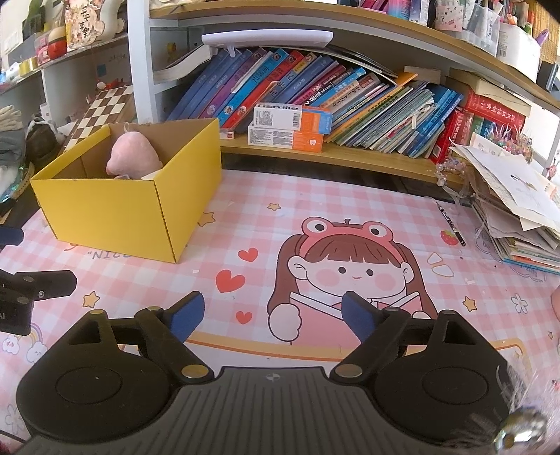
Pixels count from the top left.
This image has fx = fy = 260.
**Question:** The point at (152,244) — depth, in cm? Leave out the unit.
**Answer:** 28.8

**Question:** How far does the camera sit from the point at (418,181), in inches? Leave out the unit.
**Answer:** 23.3

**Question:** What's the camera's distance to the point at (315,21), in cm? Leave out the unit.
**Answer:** 38.7

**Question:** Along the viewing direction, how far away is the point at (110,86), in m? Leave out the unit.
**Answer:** 0.464

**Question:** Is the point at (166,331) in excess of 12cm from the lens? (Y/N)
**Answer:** N

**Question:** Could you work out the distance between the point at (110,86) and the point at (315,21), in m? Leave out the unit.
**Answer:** 0.485

